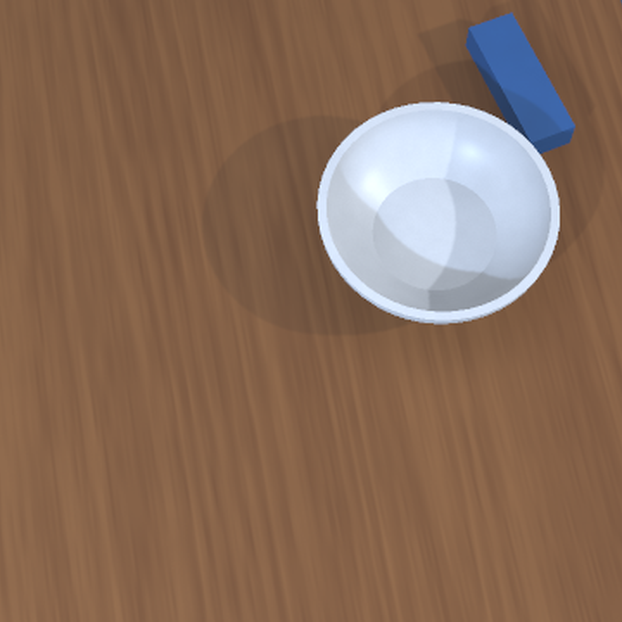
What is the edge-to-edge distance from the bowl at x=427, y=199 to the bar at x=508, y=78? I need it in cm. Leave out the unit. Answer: 1.5
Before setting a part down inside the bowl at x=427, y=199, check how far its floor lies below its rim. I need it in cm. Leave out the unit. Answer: 3.2
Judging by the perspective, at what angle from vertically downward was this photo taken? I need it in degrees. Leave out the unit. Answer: 22
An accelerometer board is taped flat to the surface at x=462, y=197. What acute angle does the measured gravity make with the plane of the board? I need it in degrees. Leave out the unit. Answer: 90
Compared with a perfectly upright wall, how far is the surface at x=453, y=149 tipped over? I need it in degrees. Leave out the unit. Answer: 48
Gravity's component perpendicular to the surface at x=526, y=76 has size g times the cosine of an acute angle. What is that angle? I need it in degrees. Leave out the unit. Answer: 0
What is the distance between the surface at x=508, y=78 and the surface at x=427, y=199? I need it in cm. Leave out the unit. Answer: 9.0
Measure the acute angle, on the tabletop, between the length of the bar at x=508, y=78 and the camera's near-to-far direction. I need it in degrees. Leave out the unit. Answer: 21
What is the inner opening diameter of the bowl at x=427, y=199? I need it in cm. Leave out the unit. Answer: 12.3
